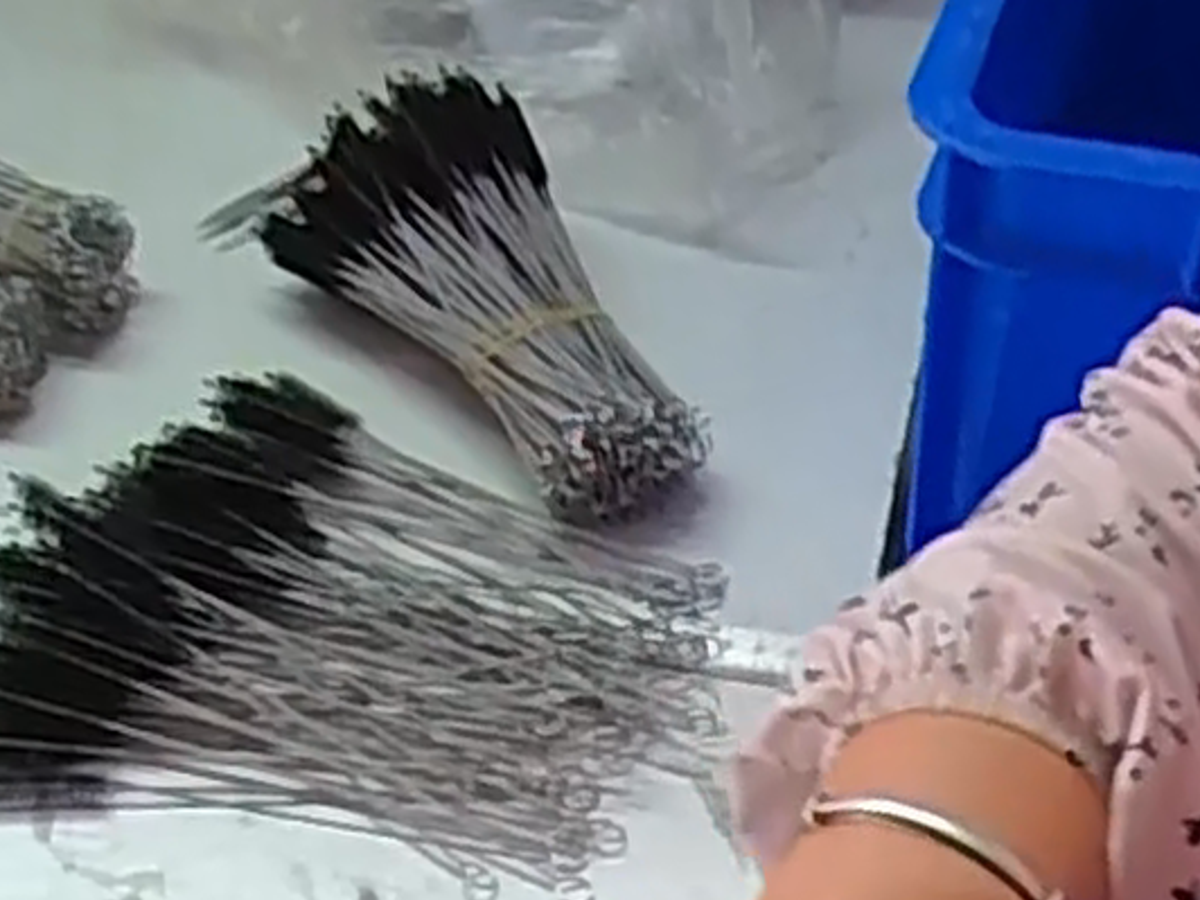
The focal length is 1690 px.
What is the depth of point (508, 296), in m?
0.584
